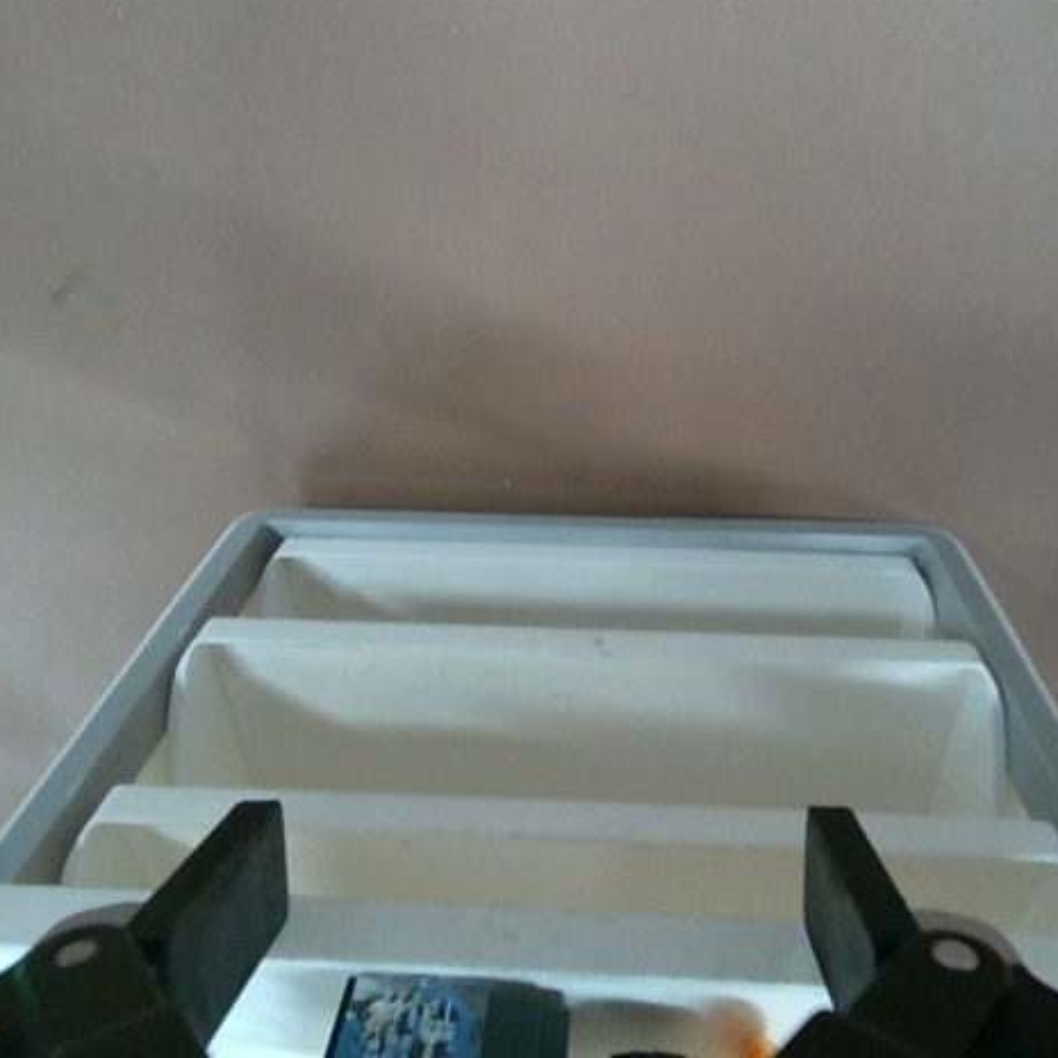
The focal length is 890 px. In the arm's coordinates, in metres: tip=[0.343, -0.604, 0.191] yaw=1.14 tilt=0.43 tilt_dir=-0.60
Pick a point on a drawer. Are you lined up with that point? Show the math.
Drawer: at (549, 940)
Spot straight below the gripper: (612, 427)
Error right in the image ≈ 0.000 m
Error up in the image ≈ -0.023 m
Image right, in the arm's axes = (cos(yaw), sin(yaw)) = (cos(1.14), sin(1.14)) = (0.418, 0.909)
Image up, in the arm's axes = (-sin(yaw), cos(yaw)) = (-0.909, 0.418)
Move = error right * image right + error up * image up = 0.000 * (0.418, 0.909) + (-0.023) * (-0.909, 0.418) = (0.021, -0.010) m
Target = tip + move = (0.343, -0.604) + (0.021, -0.010) = (0.364, -0.614) m
Length of the move = sqrt(0.021^2 + (-0.010)^2) = 0.023 m
Lined up (within 0.02 m)? 0.023 >= 0.02, so no
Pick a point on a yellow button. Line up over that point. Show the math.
Yellow button: at (720, 1027)
Spot straight below the gripper: (612, 427)
Error right in the image ≈ 0.034 m
Error up in the image ≈ -0.037 m
Image right, in the arm's axes = (cos(yaw), sin(yaw)) = (cos(1.14), sin(1.14)) = (0.418, 0.909)
Image up, in the arm's axes = (-sin(yaw), cos(yaw)) = (-0.909, 0.418)
Move = error right * image right + error up * image up = 0.034 * (0.418, 0.909) + (-0.037) * (-0.909, 0.418) = (0.048, 0.015) m
Target = tip + move = (0.343, -0.604) + (0.048, 0.015) = (0.391, -0.589) m
Length of the move = sqrt(0.048^2 + 0.015^2) = 0.050 m
Already lined up (within 0.02 m)? 0.050 >= 0.02, so no
